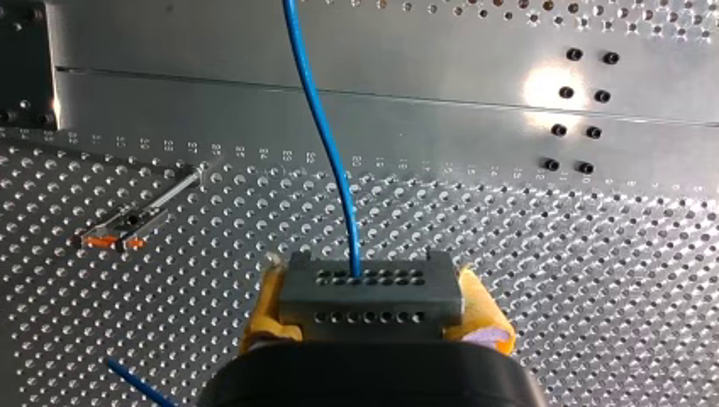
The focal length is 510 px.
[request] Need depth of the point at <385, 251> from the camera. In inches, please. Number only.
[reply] 18.3
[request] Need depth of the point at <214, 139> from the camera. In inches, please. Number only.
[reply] 17.0
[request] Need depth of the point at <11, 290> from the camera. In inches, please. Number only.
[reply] 18.6
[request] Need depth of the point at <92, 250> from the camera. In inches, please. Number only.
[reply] 18.2
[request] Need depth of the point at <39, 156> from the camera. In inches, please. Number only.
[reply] 17.1
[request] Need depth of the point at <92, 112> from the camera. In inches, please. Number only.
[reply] 16.7
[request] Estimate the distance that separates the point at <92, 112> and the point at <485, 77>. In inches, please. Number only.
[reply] 12.8
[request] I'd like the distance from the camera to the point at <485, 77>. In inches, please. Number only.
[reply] 16.5
